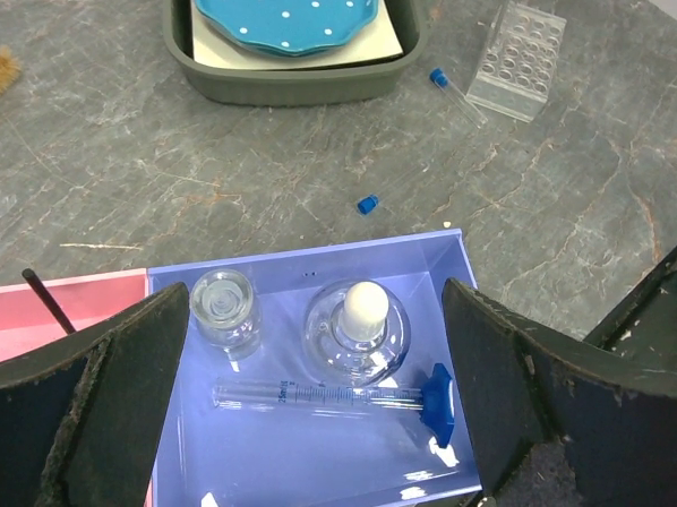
Query: Does dragging the lilac tray at pixel (222, 458) leftward take it away from the middle of the image?
a) yes b) no
Result: a
Query: Imagine wiping the image blank with a sideways stroke beginning at the left border. Does the lilac tray at pixel (222, 458) vanish ahead of the centre point?
a) no b) yes
Result: b
Query: Once the image is turned upside down by a half-turn rotation, is the thin stick at pixel (28, 274) on the left or right of the cap at pixel (366, 300)?
a) right b) left
Result: a
Query: From the camera's viewpoint, on which side of the cap at pixel (366, 300) is the thin stick at pixel (28, 274) not located: left or right?
a) left b) right
Result: b
